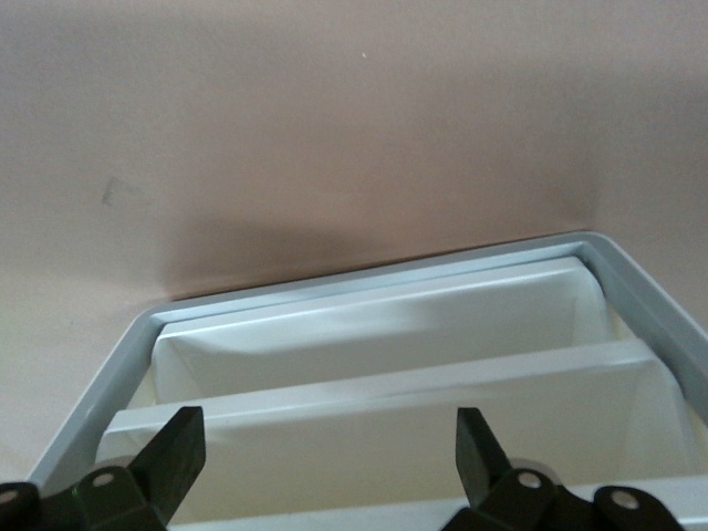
Input: In the wrist cam, what up/down offset separates the end effector's pointing axis from the white drawer located at (376,332)?
Output: Up 0.016 m.
Input: Horizontal alignment with the white drawer located at (376,332) requires moving which way, left or right?
(a) left (b) right
Output: (b) right
Input: In gripper-forward terms, how far away is the white drawer located at (376,332) from the tips?
(a) 0.097 m (b) 0.045 m
Output: (a) 0.097 m
